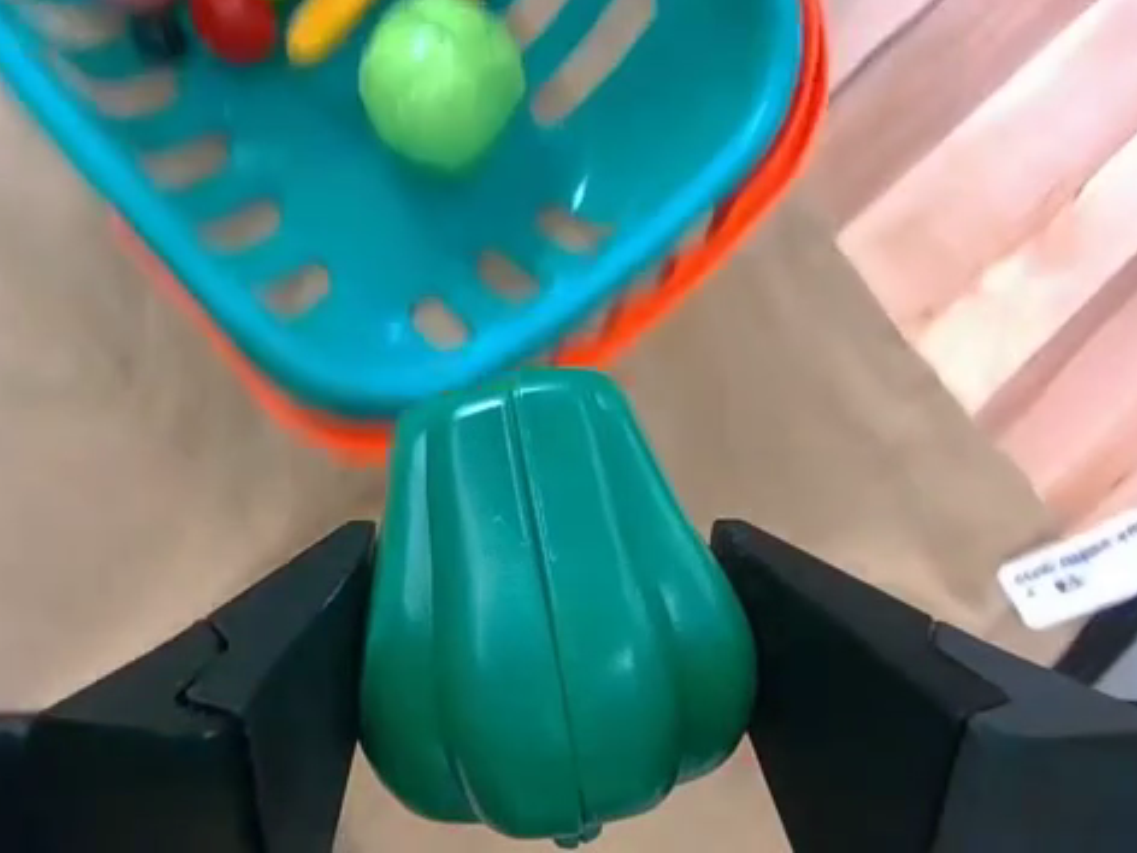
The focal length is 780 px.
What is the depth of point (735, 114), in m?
0.19
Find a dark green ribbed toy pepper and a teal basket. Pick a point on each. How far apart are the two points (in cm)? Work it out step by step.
Dark green ribbed toy pepper: at (560, 646), depth ≈ 8.3 cm
Teal basket: at (393, 278), depth ≈ 25.6 cm
Gap across the image ≈ 8.1 cm
Depth gap = 25.6 - 8.3 = 17.3 cm
Distance = √(gap across the image² + depth gap²) = √(8.1² + 17.3²) = 19.1 cm
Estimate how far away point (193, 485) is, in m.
0.25
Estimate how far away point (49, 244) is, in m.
0.24
